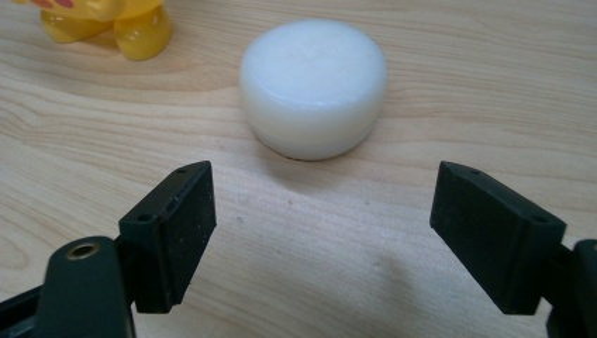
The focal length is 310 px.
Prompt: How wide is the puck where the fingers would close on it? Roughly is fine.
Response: 6 cm

